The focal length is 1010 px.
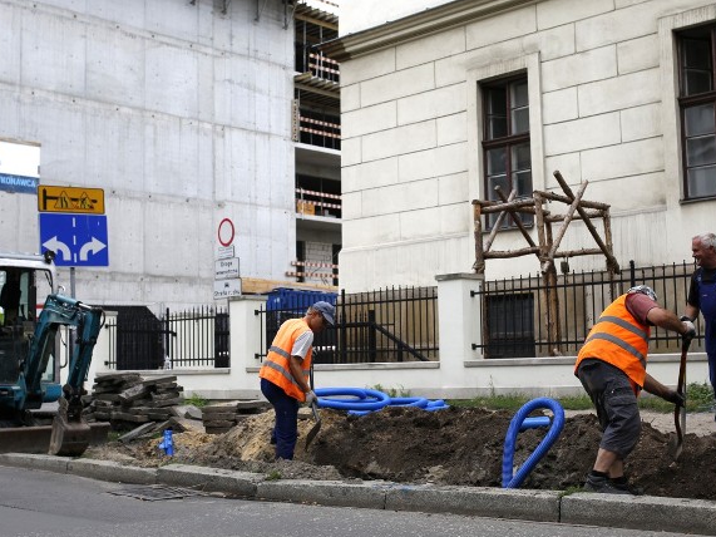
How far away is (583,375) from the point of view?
7.17m

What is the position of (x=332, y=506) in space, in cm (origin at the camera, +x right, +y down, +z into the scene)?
(-20, 194, 828)

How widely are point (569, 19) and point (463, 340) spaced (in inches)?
241

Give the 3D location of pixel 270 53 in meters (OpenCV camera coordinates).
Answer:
(-3.75, -9.22, 43.82)

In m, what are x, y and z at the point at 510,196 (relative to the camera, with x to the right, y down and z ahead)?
(2.43, -1.15, 15.96)

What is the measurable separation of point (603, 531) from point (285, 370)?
368 cm

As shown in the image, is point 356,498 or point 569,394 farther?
point 569,394

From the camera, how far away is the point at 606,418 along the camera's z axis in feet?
23.5

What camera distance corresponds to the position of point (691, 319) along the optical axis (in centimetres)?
771

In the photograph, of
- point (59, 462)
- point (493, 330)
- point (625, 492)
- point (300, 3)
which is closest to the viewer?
point (625, 492)

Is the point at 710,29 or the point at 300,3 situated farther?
the point at 300,3

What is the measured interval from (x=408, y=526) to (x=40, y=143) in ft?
102

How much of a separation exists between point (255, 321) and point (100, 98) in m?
21.1

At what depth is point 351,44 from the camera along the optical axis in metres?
20.5

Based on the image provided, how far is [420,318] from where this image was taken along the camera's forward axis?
57.0 ft

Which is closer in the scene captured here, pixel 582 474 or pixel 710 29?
pixel 582 474

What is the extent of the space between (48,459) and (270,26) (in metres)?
34.7

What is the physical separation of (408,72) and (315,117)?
97.4ft

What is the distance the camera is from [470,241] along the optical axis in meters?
18.1

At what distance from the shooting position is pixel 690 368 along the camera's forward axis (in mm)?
12897

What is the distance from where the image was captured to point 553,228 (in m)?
17.2

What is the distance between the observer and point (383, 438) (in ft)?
33.0

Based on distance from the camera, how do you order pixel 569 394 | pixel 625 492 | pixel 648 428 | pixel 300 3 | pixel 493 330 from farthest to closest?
pixel 300 3 > pixel 493 330 > pixel 569 394 > pixel 648 428 > pixel 625 492
